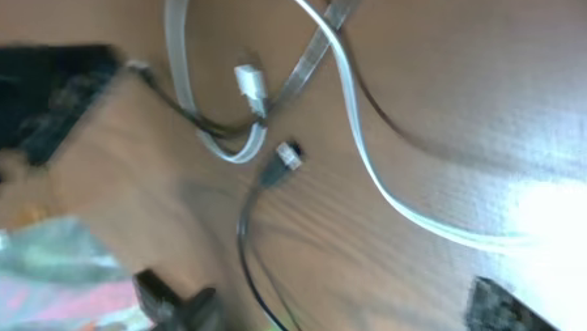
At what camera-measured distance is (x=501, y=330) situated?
0.280 feet

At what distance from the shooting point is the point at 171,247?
1.580 ft

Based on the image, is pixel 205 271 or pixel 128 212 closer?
pixel 205 271

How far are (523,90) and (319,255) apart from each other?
6.61 inches

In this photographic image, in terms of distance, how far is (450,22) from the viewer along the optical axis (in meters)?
0.16

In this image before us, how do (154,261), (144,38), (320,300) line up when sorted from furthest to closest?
(154,261) → (144,38) → (320,300)

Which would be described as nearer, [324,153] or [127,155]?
[324,153]

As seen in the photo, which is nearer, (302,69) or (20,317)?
(302,69)

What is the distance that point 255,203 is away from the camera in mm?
313

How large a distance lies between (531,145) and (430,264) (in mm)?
82

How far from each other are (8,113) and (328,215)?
161 mm

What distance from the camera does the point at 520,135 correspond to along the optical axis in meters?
0.15

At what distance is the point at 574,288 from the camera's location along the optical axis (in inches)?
6.01

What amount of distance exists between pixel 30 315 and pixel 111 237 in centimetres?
39.2

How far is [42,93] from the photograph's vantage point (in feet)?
0.50

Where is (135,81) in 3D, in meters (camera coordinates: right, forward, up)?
(-0.142, 0.404, 0.076)

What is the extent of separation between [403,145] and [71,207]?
756 millimetres

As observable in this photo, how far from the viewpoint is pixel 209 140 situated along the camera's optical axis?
333mm

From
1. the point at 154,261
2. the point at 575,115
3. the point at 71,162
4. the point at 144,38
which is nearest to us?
the point at 575,115

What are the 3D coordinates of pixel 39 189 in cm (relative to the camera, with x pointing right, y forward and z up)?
(-50.4, 90.0, -4.8)

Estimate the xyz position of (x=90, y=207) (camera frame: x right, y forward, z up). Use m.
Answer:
(-0.313, 0.692, -0.066)

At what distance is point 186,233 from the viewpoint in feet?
1.42

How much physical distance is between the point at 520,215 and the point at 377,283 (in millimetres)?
102
